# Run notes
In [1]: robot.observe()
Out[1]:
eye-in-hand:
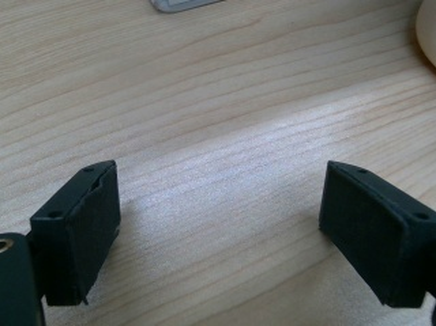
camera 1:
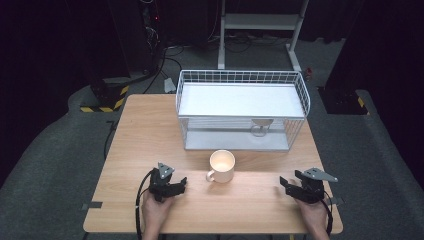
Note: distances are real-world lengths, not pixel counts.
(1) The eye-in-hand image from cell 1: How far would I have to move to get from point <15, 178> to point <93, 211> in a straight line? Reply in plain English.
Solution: Somewhere around 6.0 centimeters.
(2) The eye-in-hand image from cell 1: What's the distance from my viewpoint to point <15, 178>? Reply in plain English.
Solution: I'd estimate 10.7 centimeters.
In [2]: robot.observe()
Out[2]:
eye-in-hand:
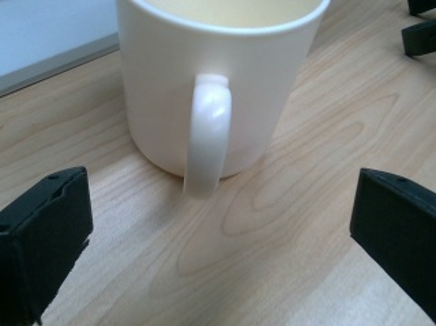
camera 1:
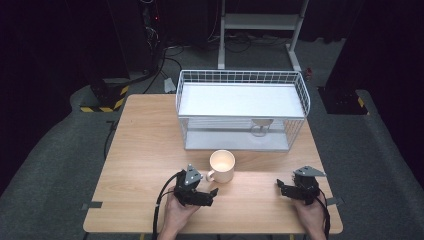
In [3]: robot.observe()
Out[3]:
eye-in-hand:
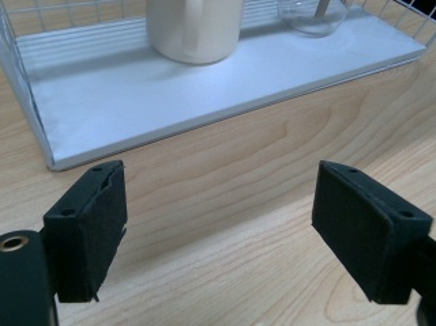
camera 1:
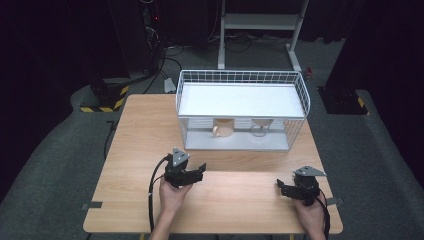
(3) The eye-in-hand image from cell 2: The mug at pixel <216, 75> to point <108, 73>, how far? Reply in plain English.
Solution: Roughly 12.9 centimeters.
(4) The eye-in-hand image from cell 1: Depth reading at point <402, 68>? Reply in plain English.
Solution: The depth is 15.0 centimeters.
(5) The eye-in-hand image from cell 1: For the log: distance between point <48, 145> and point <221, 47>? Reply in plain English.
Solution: Close to 9.4 centimeters.
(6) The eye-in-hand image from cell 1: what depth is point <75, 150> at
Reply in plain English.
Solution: Looks like 11.5 centimeters.
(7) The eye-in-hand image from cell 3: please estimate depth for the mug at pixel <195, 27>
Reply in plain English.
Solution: 19.9 centimeters from the camera.
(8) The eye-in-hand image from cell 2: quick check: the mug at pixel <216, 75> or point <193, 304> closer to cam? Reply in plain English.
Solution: Pretty sure it's the mug at pixel <216, 75>.
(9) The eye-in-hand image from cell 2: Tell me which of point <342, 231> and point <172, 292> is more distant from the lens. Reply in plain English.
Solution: The more distant is point <342, 231>.
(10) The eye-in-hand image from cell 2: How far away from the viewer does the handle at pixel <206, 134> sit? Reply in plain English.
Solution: Its depth is about 8.8 centimeters.
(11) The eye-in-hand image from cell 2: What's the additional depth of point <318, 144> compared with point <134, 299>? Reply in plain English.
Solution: That's about 6.6 centimeters.
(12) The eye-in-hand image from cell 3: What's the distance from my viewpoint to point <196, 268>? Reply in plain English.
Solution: 16.9 centimeters or so.
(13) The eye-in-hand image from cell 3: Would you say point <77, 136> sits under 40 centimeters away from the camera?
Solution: yes
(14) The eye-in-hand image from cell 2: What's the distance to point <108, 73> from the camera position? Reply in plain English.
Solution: Depth: 19.9 centimeters.
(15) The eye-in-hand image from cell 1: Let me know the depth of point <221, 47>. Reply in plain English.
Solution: Close to 15.0 centimeters.
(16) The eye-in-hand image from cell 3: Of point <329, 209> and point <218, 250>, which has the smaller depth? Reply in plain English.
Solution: Point <329, 209> is nearer.
